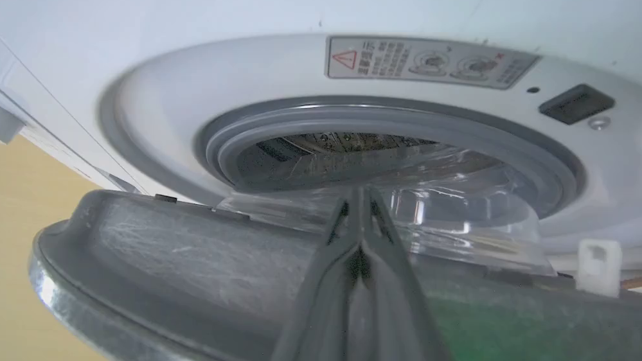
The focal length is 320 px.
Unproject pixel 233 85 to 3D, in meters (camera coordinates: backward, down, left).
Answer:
(-0.171, -0.050, 0.045)

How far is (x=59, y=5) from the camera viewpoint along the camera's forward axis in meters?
0.114

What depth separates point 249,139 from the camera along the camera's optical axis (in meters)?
0.216

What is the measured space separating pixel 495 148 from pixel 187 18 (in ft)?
0.528

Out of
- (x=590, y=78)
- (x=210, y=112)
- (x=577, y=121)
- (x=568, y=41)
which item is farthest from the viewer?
(x=210, y=112)

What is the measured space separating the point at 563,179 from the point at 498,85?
0.107m

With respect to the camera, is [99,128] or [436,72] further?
[99,128]

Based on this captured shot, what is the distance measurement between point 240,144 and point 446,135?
13.9cm

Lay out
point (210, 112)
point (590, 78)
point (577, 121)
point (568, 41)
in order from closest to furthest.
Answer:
point (568, 41), point (590, 78), point (577, 121), point (210, 112)

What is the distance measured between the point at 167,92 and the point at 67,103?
6.2 centimetres

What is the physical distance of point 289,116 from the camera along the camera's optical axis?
0.603ft

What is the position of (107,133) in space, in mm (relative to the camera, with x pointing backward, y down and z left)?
(-235, -33, 149)

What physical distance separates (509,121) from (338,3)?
0.122 meters

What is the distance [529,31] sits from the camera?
0.269 ft

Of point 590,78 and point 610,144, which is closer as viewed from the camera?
point 590,78

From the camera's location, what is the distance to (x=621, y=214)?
217mm

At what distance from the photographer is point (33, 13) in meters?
0.121

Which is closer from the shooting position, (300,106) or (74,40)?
(74,40)

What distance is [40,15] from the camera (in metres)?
0.122

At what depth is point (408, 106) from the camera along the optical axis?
159mm

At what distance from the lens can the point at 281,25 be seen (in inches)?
3.88

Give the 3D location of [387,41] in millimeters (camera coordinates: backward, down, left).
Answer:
(-116, -52, -25)

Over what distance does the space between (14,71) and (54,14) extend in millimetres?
79
